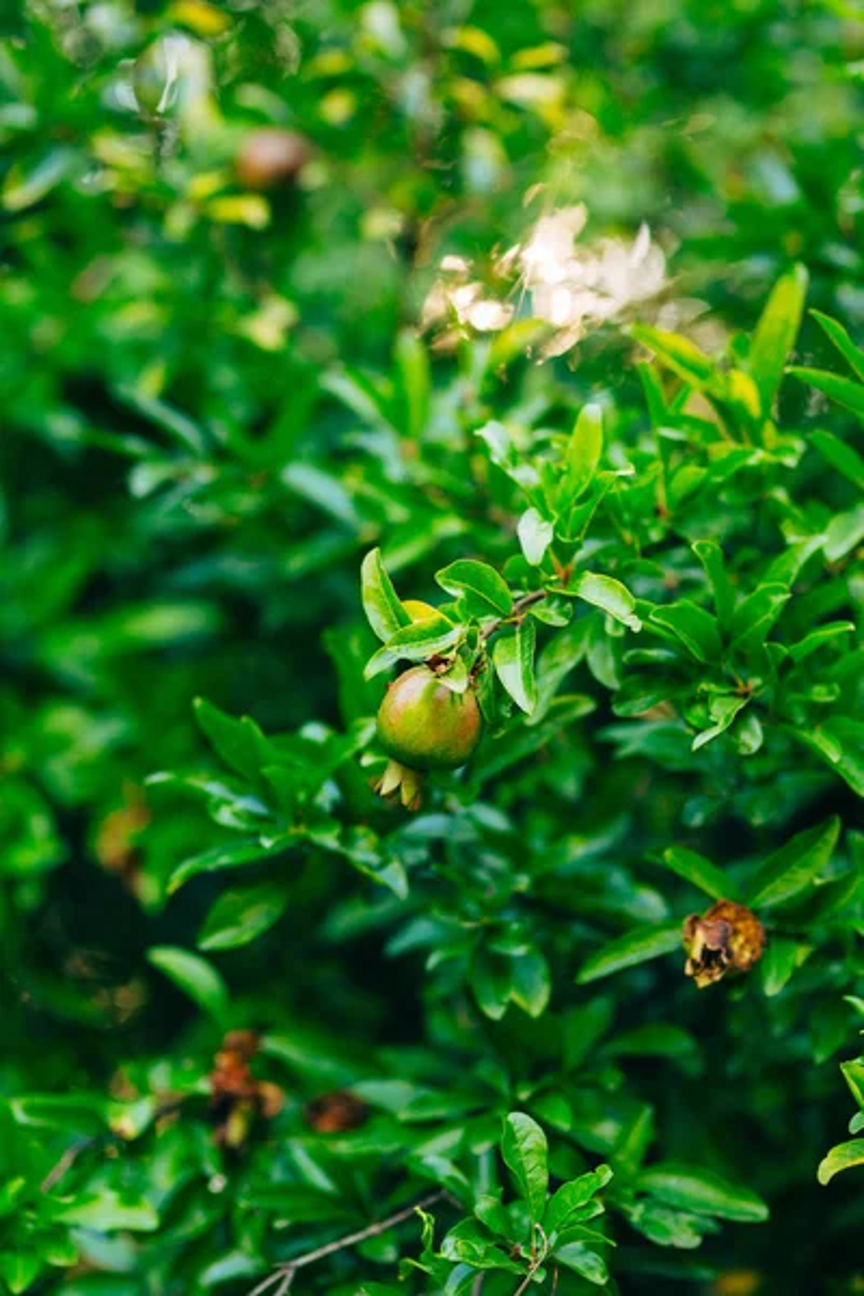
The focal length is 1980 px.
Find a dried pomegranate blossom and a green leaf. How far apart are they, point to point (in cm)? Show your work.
Dried pomegranate blossom: at (240, 1089), depth ≈ 79.8 cm
Green leaf: at (776, 333), depth ≈ 71.9 cm
Gap across the image ≈ 35.5 cm
Depth gap = 79.8 − 71.9 = 7.9 cm
Distance = √(gap across the image² + depth gap²) = √(35.5² + 7.9²) = 36.4 cm
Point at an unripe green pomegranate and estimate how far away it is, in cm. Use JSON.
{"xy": [424, 731], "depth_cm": 61.6}
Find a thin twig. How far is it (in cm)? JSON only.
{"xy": [340, 1245], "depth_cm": 69.1}
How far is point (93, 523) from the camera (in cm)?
103.8
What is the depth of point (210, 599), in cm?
103.2
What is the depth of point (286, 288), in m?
1.011
